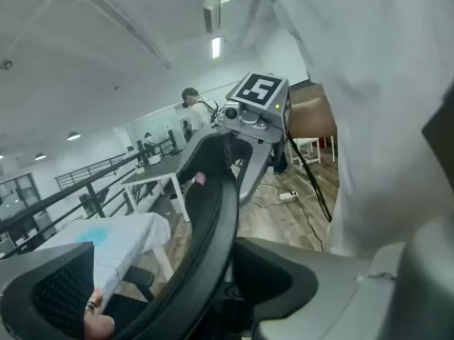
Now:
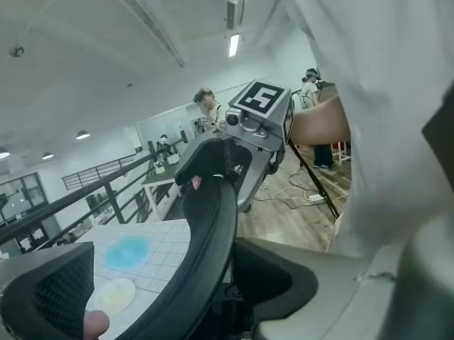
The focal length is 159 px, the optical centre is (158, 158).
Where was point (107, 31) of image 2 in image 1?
[92, 38]
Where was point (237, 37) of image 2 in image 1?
[218, 39]
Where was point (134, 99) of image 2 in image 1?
[122, 100]
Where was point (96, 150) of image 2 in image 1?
[88, 149]
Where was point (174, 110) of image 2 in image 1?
[163, 109]
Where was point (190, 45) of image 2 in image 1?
[174, 48]
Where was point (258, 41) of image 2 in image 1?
[243, 41]
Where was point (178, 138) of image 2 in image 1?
[166, 137]
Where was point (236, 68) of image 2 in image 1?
[221, 69]
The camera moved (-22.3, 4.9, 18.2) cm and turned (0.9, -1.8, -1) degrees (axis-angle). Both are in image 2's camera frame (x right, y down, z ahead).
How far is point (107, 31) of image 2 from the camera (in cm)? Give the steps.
Same point in image 1: (92, 38)
Lens distortion: too large to triangulate
Depth: about 232.2 cm
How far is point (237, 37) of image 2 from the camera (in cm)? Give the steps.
Same point in image 1: (218, 39)
Lens distortion: too large to triangulate
Depth: about 265.8 cm
